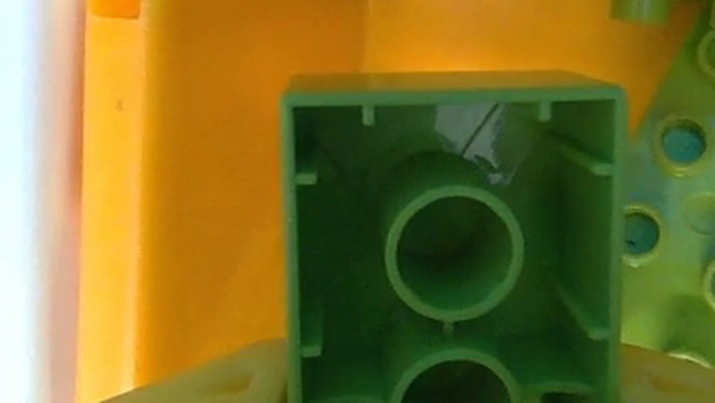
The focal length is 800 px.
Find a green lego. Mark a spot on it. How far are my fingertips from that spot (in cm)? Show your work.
Where the fingertips would meet: at (448, 381), depth ≈ 9.3 cm
Green lego: at (495, 292), depth ≈ 7.7 cm
Ahead = object depth - fingertip depth = 7.7 - 9.3 = -1.6 cm
Right of the fingertips ≈ 0.4 cm
Down from the fingertips ≈ -1.5 cm
Distance = sqrt(ahead^2 + right^2 + down^2) = sqrt((-1.6)^2 + 0.4^2 + (-1.5)^2) = 2.2 cm
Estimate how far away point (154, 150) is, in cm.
9.2
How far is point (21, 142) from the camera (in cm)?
9.4
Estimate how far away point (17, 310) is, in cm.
9.7
